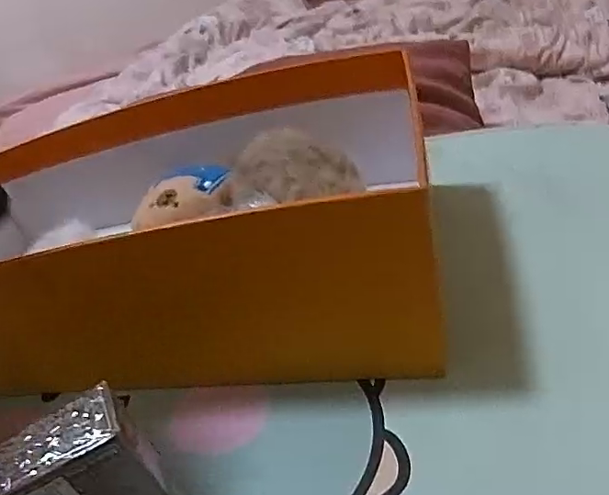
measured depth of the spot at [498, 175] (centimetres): 26.7
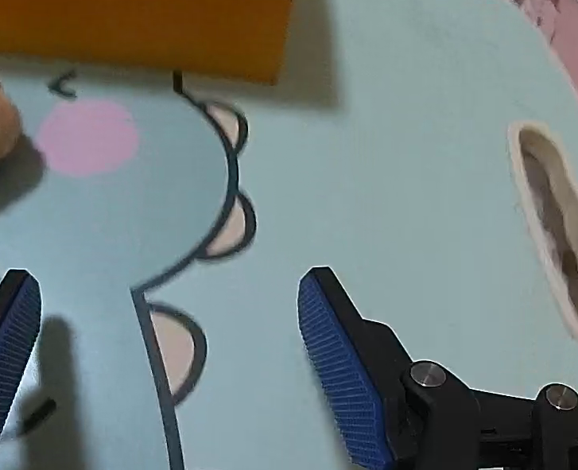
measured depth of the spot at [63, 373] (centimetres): 11.8
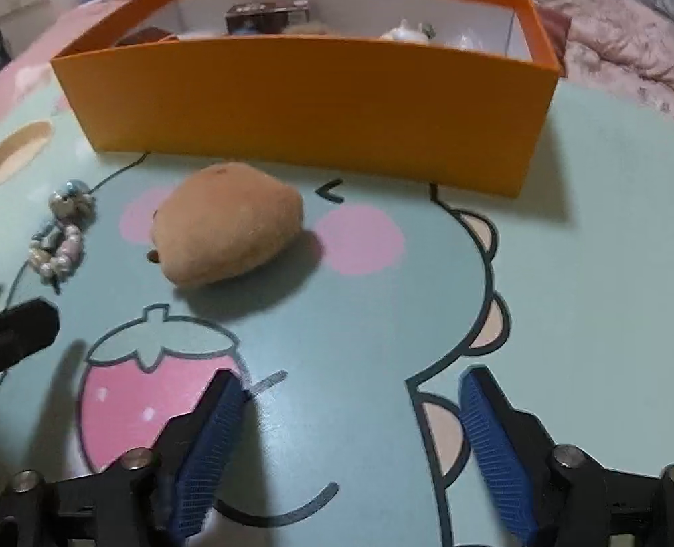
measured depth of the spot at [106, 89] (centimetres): 16.7
